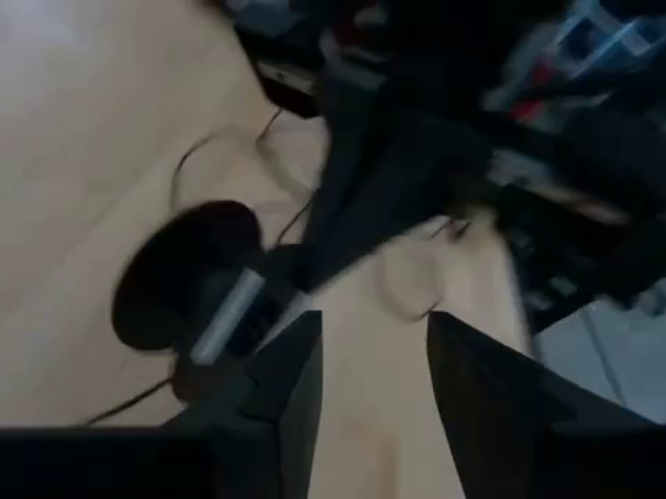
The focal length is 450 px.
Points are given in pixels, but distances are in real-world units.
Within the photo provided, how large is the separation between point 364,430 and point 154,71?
328 millimetres

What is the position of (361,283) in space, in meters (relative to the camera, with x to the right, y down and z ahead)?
(0.023, 0.027, 0.362)

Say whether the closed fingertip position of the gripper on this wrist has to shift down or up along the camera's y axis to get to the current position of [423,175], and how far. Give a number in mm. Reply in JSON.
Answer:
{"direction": "up", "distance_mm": 47}

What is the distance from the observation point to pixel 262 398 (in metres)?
0.064

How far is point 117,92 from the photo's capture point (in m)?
0.335

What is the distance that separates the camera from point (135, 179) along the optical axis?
0.958 ft

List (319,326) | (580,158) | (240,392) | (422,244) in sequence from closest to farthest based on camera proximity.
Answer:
(240,392) → (319,326) → (580,158) → (422,244)

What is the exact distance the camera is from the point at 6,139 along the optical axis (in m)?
0.256

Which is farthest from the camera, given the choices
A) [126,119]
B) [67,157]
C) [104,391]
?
[126,119]

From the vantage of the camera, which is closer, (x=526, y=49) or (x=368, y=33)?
(x=526, y=49)

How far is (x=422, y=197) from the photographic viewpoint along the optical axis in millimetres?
174

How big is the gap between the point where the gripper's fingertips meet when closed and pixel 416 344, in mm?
257

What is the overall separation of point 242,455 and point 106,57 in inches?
15.47

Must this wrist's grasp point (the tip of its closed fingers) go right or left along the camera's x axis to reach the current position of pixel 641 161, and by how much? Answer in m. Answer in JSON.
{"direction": "right", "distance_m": 0.087}

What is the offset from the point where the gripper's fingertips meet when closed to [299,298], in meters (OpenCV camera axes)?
(-0.024, -0.001, 0.066)

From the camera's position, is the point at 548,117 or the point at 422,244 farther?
the point at 422,244

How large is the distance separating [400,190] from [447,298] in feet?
0.913

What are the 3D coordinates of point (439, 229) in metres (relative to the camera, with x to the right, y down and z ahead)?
(0.119, -0.022, 0.502)

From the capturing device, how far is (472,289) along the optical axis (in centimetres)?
46.2

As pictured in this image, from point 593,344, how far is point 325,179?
2.892 metres

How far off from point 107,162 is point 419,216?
8.37 inches

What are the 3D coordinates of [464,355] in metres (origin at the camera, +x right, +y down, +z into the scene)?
(0.024, 0.019, 0.081)

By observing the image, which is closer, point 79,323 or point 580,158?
point 580,158

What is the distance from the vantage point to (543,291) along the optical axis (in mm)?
715

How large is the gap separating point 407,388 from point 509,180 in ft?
0.633

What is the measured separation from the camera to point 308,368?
79 millimetres

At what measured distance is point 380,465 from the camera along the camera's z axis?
0.263 metres
